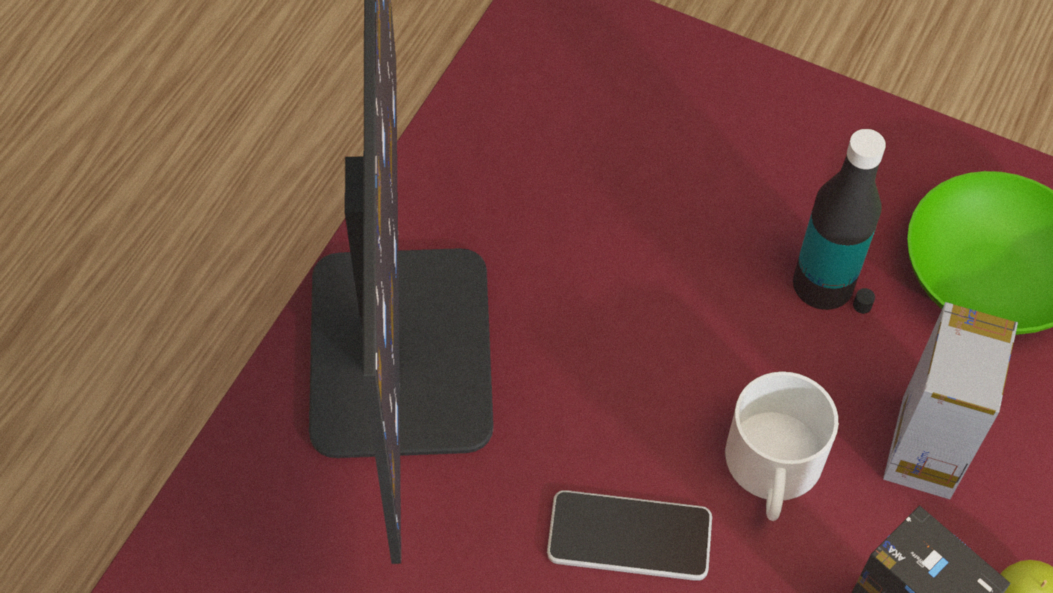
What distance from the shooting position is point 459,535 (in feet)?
4.861

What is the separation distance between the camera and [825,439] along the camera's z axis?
4.926 feet

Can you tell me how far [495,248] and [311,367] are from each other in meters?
0.222

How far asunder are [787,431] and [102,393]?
1.185 m

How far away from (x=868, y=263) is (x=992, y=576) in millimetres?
428

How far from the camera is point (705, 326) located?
1.596m

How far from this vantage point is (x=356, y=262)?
138.7cm

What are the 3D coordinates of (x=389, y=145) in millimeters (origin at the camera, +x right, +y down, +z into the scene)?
(-115, -126, 1382)

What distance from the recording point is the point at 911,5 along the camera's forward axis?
2.757 m

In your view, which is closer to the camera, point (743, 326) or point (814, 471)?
point (814, 471)

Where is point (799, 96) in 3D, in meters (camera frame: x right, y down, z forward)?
(0.287, -0.210, 1.742)

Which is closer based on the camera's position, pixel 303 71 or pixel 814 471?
pixel 814 471

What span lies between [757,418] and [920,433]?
17.1 centimetres

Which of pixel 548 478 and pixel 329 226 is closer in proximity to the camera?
pixel 548 478

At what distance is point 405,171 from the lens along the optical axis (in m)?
1.686

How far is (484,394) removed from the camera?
1544 mm

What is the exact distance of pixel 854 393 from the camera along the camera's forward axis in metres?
1.560
